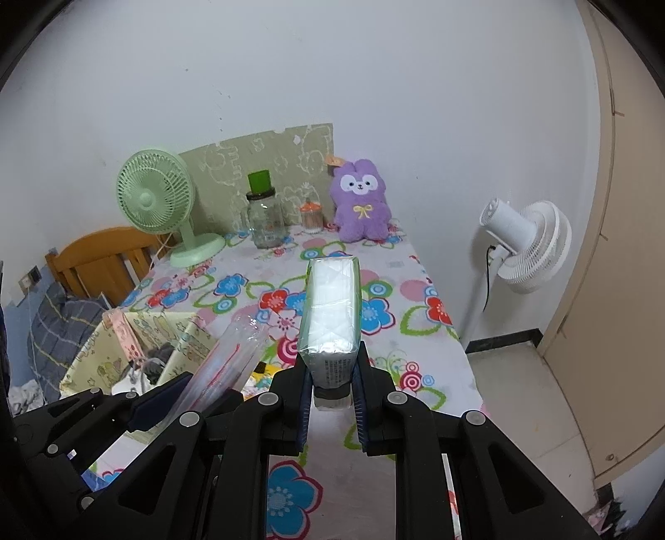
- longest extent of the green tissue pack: 62 mm
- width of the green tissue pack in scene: 24 mm
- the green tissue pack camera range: 101 mm
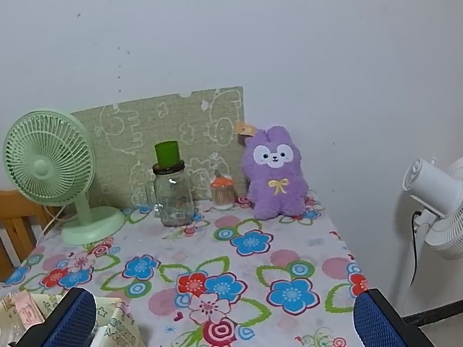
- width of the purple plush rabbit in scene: 129 mm
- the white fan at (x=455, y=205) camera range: 628 mm
